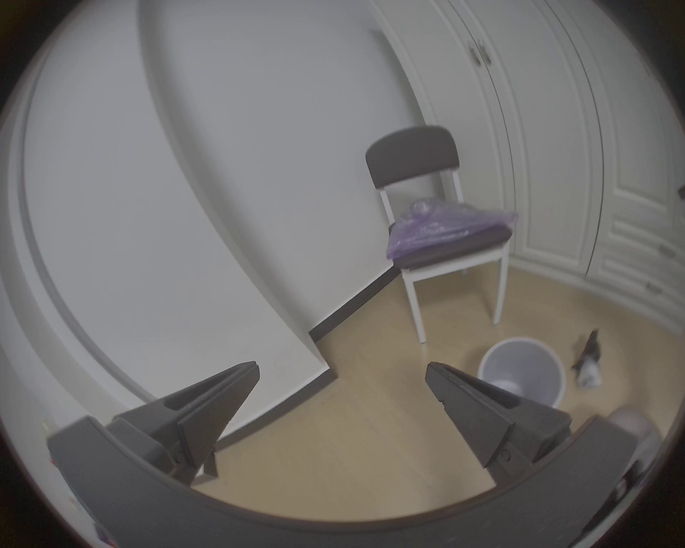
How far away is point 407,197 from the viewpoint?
1.067 meters

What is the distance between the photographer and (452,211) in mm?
544

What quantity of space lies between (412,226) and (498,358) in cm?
48.5

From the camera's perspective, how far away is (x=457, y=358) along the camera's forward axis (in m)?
0.621

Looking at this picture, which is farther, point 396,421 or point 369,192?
point 369,192

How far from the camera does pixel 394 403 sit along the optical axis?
0.590m

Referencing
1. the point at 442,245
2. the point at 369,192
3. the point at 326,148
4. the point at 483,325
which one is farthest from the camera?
the point at 369,192

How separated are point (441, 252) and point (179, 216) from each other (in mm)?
716

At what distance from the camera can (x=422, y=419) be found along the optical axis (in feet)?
1.641

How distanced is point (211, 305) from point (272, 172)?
0.575 metres

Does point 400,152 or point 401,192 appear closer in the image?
point 400,152

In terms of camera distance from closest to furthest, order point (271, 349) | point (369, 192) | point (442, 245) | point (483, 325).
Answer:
point (442, 245)
point (271, 349)
point (483, 325)
point (369, 192)

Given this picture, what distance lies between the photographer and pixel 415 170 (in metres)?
0.676

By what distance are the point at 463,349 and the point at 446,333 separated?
11.1 cm

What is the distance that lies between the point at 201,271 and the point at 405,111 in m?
1.375

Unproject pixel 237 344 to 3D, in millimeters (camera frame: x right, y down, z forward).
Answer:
(-342, 228, 537)

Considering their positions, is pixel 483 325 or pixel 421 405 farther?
pixel 483 325

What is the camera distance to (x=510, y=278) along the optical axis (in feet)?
2.507

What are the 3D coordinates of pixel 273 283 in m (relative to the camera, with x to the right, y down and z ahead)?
(-0.319, 0.043, 0.825)

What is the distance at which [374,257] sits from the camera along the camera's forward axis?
3.512 ft

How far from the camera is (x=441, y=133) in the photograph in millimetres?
583

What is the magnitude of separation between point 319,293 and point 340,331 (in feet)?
0.827

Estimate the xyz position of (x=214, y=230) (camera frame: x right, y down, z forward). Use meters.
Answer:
(-0.338, -0.117, 0.427)
